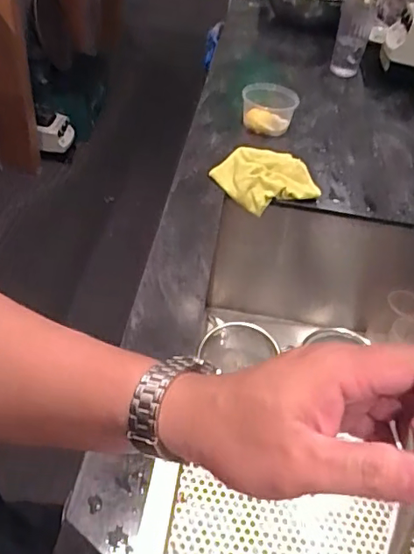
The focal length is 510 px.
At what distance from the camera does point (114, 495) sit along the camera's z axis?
19.72 inches

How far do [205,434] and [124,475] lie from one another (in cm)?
29.5

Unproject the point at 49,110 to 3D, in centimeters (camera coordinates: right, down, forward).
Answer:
(-70.4, -74.3, 229.7)

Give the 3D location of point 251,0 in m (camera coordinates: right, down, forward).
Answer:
(0.152, -0.938, 1.708)

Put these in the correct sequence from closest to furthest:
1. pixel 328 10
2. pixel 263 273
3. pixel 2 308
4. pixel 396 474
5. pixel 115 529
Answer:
1. pixel 396 474
2. pixel 2 308
3. pixel 115 529
4. pixel 263 273
5. pixel 328 10

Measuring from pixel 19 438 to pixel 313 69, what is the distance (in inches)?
49.78

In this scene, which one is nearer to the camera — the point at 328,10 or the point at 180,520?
the point at 180,520

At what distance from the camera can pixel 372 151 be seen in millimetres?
1051

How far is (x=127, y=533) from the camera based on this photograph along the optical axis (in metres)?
0.48

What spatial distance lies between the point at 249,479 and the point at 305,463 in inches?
1.18

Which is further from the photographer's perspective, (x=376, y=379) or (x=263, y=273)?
(x=263, y=273)

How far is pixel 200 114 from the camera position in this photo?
105.1 cm

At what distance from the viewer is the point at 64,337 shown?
0.34 m

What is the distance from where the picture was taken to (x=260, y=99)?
3.475 feet

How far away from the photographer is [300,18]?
1501 mm

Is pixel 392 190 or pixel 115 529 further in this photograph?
pixel 392 190

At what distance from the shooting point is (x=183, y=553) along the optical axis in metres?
0.53

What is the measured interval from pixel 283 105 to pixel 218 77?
0.18 meters

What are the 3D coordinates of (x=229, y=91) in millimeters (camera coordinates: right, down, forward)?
(52, -420, 1148)

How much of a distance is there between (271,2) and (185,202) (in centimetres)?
109.9

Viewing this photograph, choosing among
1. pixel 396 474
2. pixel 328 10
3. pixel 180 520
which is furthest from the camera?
pixel 328 10

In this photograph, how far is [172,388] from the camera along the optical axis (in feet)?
0.93

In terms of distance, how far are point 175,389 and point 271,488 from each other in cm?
7.4
